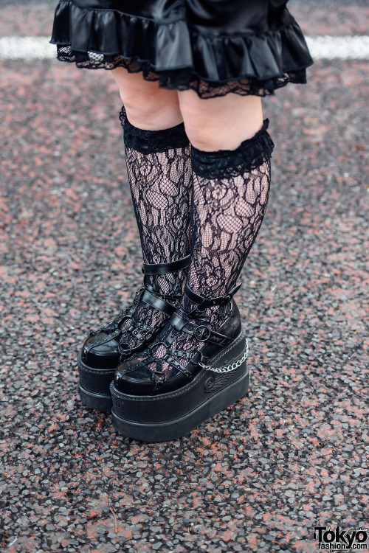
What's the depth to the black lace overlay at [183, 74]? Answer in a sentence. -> I'd estimate 1.4 meters.
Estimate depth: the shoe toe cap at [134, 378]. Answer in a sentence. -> The depth is 1.6 meters.
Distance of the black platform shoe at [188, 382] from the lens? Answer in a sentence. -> It's roughly 1.6 meters from the lens.
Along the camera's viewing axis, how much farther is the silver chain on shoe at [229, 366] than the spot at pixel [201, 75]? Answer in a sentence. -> Depth difference is 0.3 meters.
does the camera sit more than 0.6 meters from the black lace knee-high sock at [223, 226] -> Yes
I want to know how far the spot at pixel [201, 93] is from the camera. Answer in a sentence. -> I'd say 1.4 meters.
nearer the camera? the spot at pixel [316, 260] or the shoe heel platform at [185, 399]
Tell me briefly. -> the shoe heel platform at [185, 399]
